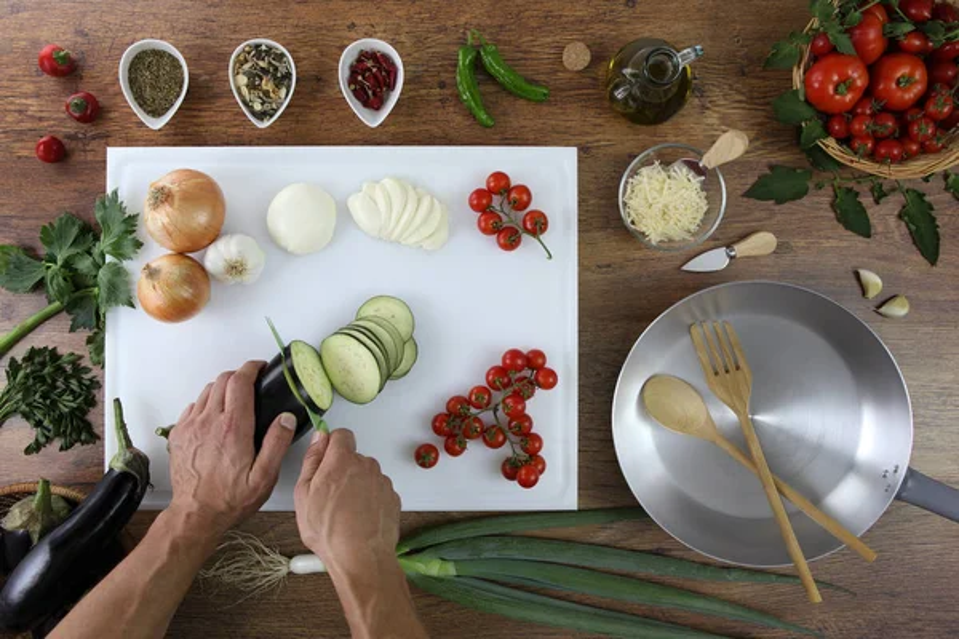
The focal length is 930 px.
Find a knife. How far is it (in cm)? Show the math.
Pixel: (732, 251)
Endpoints: (683, 269), (774, 238)
Apparent size = √((774 - 683)² + (269 - 238)²) = 96 px
Physical size ≈ 9.6 cm
Depth = focal length · physical size / apparent size = 930 · 9.6 / 96 = 93.0 cm
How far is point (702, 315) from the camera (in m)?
0.91
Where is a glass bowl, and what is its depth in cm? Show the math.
Pixel: (708, 186)
Endpoints: (644, 152), (708, 237)
Apparent size = √((708 - 644)² + (237 - 152)²) = 106 px
Physical size ≈ 10.6 cm
Depth = focal length · physical size / apparent size = 930 · 10.6 / 106 = 93.0 cm
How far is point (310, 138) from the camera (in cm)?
93.4
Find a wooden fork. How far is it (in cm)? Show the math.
Pixel: (737, 398)
Endpoints: (708, 325), (817, 603)
Apparent size = √((817 - 708)² + (603 - 325)²) = 299 px
Physical size ≈ 29.4 cm
Depth = focal length · physical size / apparent size = 930 · 29.4 / 299 = 91.4 cm
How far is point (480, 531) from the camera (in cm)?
91.8
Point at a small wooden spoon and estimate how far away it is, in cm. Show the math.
Pixel: (702, 425)
Endpoints: (646, 382), (875, 558)
Apparent size = √((875 - 646)² + (558 - 382)²) = 289 px
Physical size ≈ 27.8 cm
Depth = focal length · physical size / apparent size = 930 · 27.8 / 289 = 89.5 cm
